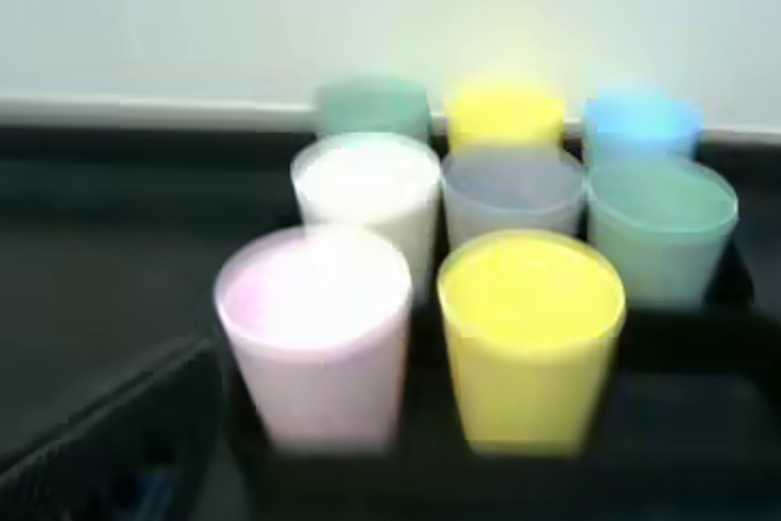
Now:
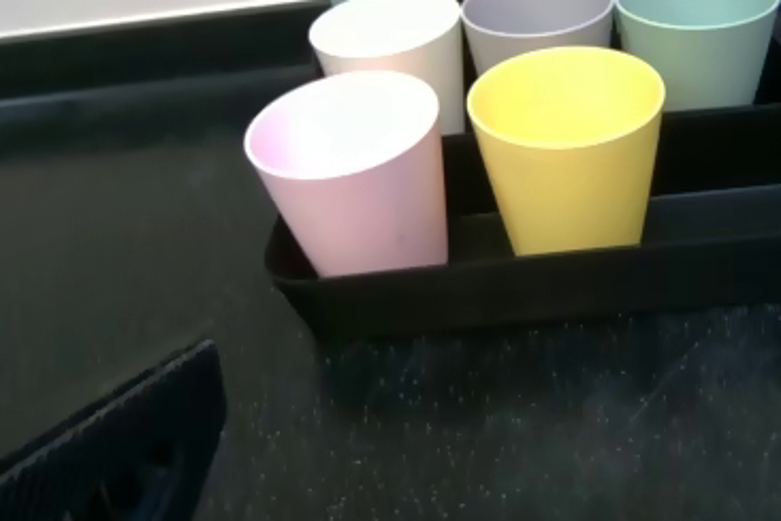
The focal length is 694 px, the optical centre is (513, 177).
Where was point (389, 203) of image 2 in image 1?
[350, 381]
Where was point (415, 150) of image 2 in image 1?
[382, 329]
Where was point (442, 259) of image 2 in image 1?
[391, 428]
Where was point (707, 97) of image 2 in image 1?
[661, 291]
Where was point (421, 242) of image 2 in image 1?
[374, 415]
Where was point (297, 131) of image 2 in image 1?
[273, 295]
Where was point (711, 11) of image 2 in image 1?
[673, 204]
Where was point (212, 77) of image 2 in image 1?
[183, 176]
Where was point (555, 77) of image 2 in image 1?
[524, 265]
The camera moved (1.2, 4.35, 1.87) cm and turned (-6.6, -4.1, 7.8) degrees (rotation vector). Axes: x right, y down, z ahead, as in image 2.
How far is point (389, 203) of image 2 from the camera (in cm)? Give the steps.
In image 1: (350, 381)
Lens distortion: small
Without the rotation = (350, 381) rotated by (6.6, 4.1, -7.8) degrees = (428, 311)
Shift in y = 311 − 203 = 108 px
Pixels from centre = 311 − 177 = 134 px
Depth = (focal length × move down − pixels from centre × move ahead) / shift = (694 × 4.35 − 134 × 1.87) / 108 = (3018.9 − 250.58) / 108 = 2768.32 / 108 = 25.6 cm
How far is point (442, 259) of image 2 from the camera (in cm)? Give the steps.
In image 1: (391, 428)
Lens distortion: small
Without the rotation = (391, 428) rotated by (6.6, 4.1, -7.8) degrees = (473, 350)
Shift in y = 350 − 259 = 91 px
Pixels from centre = 350 − 177 = 173 px
Depth = (focal length × move down − pixels from centre × move ahead) / shift = (694 × 4.35 − 173 × 1.87) / 91 = (3018.9 − 323.51) / 91 = 2695.39 / 91 = 29.6 cm
